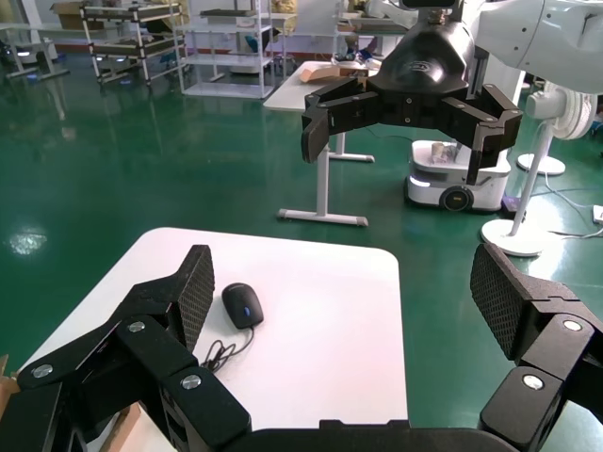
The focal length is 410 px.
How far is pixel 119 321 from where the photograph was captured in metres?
0.11

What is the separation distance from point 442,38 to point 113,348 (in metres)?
0.56

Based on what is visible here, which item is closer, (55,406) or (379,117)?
(55,406)

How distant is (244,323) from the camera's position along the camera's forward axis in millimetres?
676

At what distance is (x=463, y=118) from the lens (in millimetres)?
470

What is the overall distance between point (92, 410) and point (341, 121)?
49.3 centimetres

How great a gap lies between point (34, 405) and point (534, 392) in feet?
0.33

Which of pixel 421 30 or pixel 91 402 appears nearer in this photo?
pixel 91 402

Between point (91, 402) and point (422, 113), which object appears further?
point (422, 113)

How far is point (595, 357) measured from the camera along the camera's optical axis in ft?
0.33

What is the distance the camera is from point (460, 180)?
2.59 m

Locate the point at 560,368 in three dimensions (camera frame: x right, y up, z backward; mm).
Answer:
(57, -32, -87)

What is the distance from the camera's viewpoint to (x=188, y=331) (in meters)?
0.13

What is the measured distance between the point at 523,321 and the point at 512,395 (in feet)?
0.15

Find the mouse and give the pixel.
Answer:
[242, 303]

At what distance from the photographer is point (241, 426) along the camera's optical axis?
0.247 feet

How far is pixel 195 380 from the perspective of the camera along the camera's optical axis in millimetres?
87

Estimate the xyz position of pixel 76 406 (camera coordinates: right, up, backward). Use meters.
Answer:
(-0.052, -0.042, -0.097)
